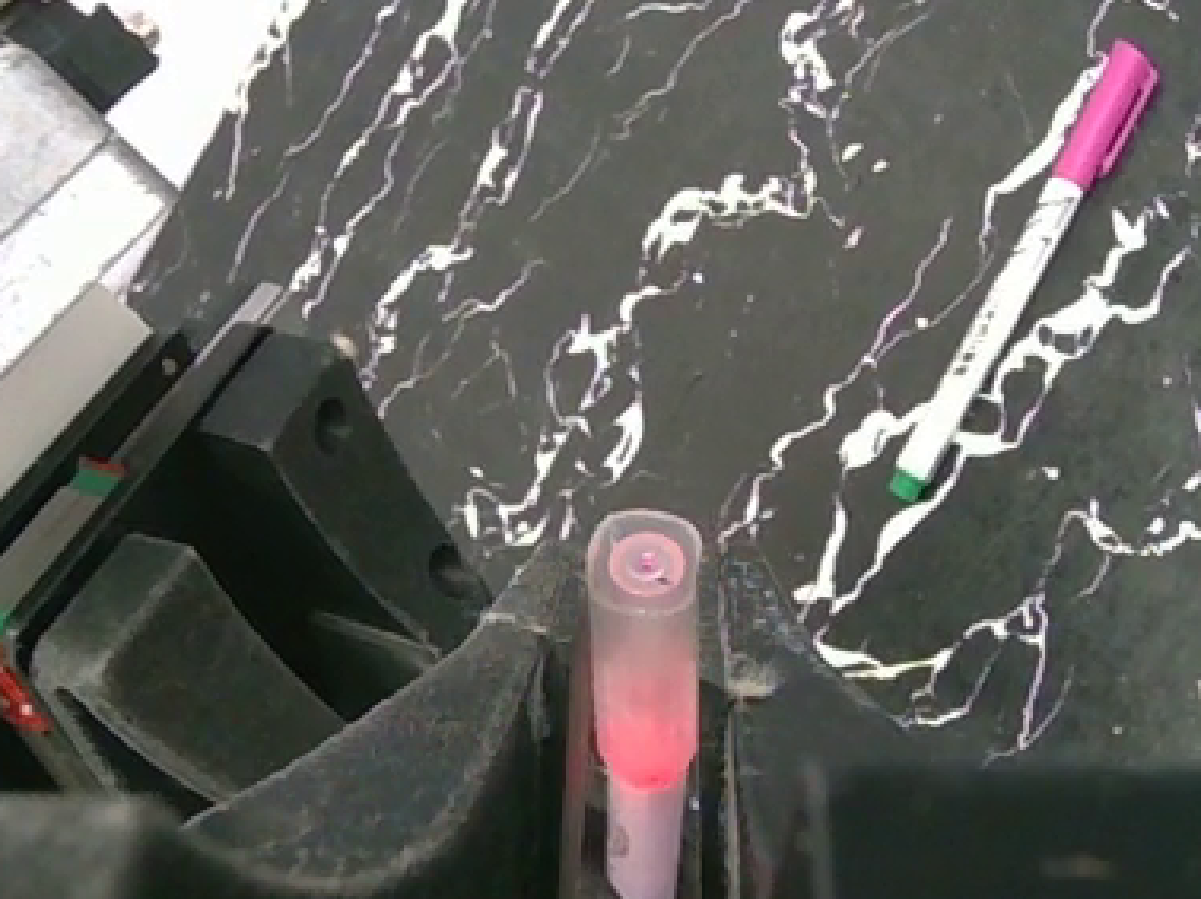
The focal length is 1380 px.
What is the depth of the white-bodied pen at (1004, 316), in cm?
38.2
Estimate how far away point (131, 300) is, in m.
0.62
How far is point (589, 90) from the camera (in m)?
0.50
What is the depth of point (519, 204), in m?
0.50
